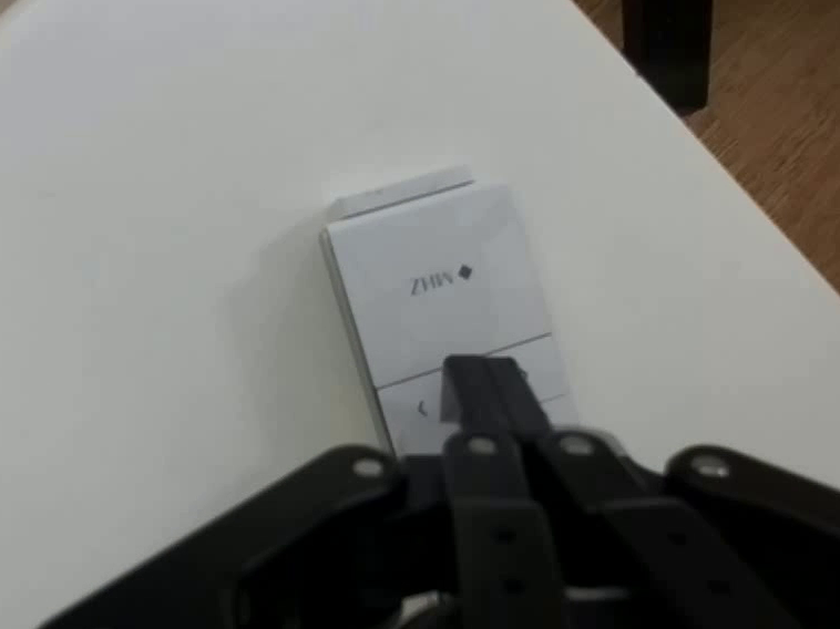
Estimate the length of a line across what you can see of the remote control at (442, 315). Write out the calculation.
Real span ≈ 4.4 cm
Edges: (351, 341), (542, 287)
Span in the image = √((542 - 351)² + (341 - 287)²) = 198 px
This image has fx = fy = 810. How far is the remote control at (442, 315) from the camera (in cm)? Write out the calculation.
Distance = focal length · real span / span in the image = 810 · 4.4 / 198 = 18.0 cm
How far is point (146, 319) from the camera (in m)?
0.18
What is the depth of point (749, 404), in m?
0.20
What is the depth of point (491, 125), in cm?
19.3
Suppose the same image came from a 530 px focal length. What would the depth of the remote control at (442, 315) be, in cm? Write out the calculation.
Distance = focal length · real span / span in the image = 530 · 4.4 / 198 = 11.8 cm
